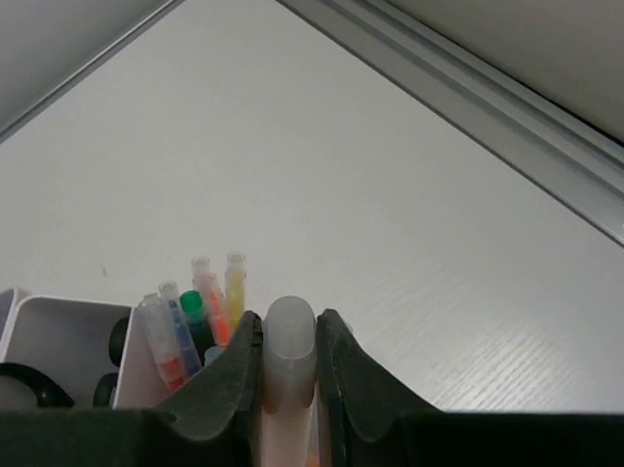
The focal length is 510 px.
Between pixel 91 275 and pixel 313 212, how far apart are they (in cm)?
18.2

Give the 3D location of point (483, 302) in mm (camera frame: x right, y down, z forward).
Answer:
(104, 42, 308)

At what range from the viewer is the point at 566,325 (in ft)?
0.953

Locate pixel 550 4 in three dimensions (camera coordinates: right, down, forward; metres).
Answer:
(0.165, -0.159, 0.355)

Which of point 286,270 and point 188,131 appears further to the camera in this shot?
point 188,131

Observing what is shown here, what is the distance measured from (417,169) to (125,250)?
23.1cm

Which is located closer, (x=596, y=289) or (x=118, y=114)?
(x=596, y=289)

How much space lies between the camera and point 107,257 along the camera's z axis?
39.4cm

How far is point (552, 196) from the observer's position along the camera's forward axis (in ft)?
1.075

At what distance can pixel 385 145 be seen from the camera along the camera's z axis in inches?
14.84

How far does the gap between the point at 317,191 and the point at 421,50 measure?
0.158m

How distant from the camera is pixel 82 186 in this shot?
0.436 meters

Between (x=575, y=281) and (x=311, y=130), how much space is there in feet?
0.709

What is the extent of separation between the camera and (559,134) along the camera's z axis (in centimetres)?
36.2

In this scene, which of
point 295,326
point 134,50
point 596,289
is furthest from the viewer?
point 134,50

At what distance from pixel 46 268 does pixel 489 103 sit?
0.373m

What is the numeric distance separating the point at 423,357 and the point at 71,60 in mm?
487

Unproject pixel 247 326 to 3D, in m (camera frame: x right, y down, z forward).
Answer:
(-0.016, 0.024, 0.127)

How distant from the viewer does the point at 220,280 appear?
1.174 feet

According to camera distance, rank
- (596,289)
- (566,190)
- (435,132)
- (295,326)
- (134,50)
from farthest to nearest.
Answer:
1. (134,50)
2. (435,132)
3. (566,190)
4. (596,289)
5. (295,326)

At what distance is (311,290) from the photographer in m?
0.338

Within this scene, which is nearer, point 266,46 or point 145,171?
point 145,171

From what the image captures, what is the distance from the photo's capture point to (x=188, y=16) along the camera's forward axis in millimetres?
508
